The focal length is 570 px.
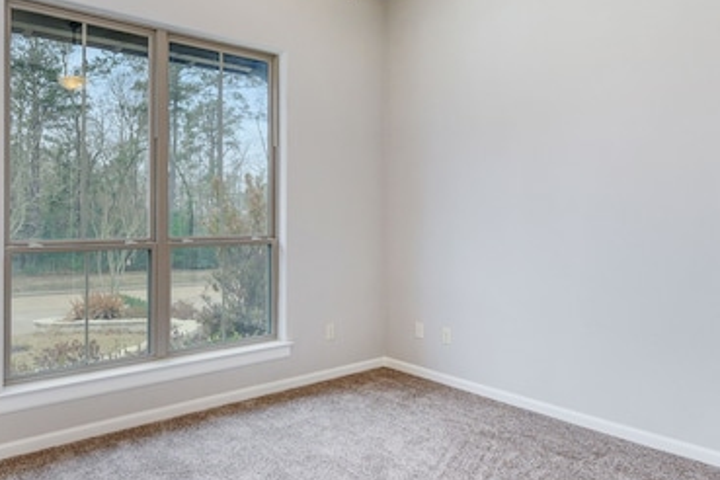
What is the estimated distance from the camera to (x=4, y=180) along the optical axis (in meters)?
2.67

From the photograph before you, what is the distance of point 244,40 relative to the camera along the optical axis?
3.63 m

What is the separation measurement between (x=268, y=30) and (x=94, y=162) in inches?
58.6

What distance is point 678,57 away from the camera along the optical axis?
3080 millimetres

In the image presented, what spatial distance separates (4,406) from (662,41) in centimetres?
386

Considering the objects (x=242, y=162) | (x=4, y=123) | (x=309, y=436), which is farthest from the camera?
(x=242, y=162)

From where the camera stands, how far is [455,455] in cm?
302

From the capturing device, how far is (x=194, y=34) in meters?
3.41

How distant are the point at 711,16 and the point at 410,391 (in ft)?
9.07

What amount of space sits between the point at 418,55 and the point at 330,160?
1.05 metres

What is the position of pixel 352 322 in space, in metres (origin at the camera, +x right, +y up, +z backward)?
(-0.08, -0.63, -4.41)

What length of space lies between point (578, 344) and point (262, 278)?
205cm

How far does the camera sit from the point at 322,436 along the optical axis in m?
3.19

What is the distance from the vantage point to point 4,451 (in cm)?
268

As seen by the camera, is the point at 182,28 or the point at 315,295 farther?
the point at 315,295

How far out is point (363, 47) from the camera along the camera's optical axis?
4.40 meters

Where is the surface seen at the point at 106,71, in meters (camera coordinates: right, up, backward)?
(-1.47, 0.98, -3.10)

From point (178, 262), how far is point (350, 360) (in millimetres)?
1607

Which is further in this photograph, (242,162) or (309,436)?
(242,162)

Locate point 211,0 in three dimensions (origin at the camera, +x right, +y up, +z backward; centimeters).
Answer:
(-94, 151, -343)

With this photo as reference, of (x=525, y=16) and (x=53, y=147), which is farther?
(x=525, y=16)

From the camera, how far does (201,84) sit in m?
3.58

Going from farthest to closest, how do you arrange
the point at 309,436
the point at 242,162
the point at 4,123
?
the point at 242,162
the point at 309,436
the point at 4,123
